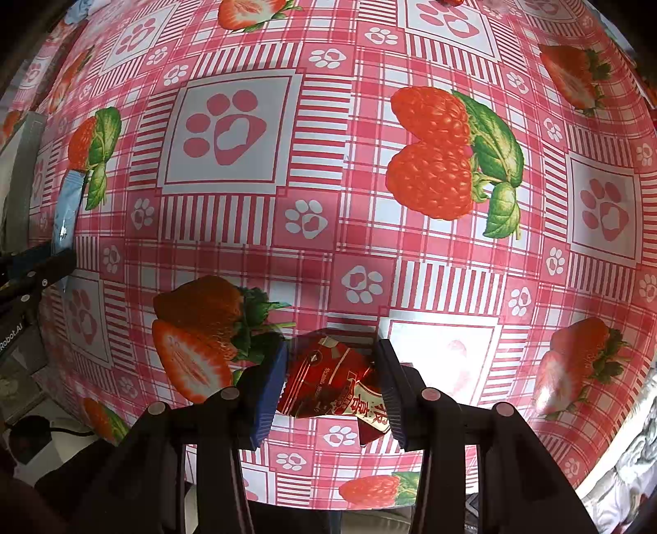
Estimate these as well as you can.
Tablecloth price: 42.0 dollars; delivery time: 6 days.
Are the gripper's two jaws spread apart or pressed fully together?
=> The two jaws are spread apart.
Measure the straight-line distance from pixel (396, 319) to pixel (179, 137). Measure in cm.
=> 14.3
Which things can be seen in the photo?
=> A patterned tablecloth, a shiny wrapper, a black gripper and a narrow light blue object at the left are visible.
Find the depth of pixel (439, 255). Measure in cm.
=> 11.0
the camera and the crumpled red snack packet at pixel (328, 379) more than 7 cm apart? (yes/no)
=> Yes
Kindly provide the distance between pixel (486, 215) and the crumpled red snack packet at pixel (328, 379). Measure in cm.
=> 11.0
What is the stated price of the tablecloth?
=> 42.0 dollars
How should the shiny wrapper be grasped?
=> Gently, without crushing it.
